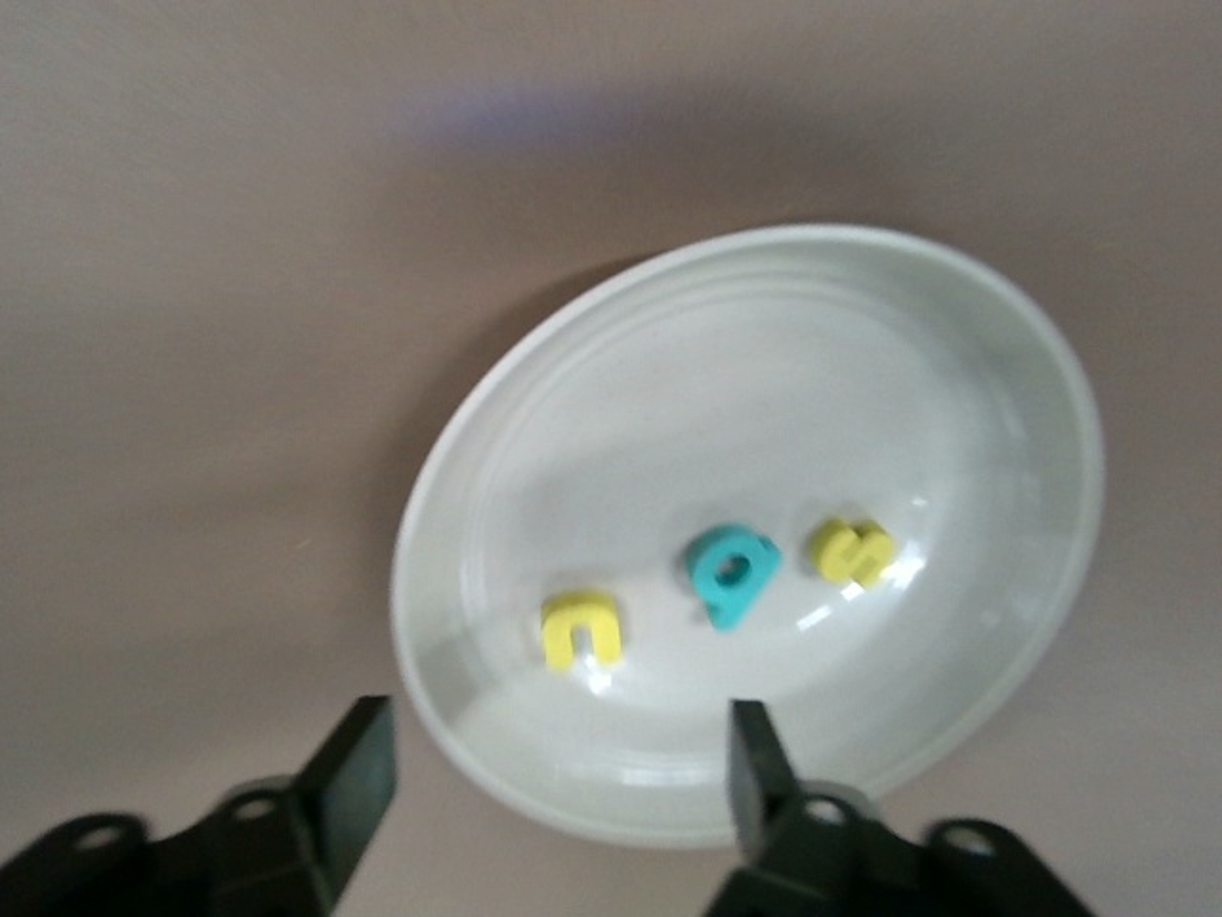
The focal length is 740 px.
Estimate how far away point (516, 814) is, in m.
0.263
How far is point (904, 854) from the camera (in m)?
0.108
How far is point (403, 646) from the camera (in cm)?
19.0
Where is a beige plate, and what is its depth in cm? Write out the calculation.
Location: (764, 365)
Endpoints: (396, 652), (1096, 415)
Span in pixels = √((1096 - 396)² + (652 - 415)²) = 739 px
Physical span ≈ 19.5 cm
Distance = focal length × physical span / span in pixels = 740 × 19.5 / 739 = 19.5 cm
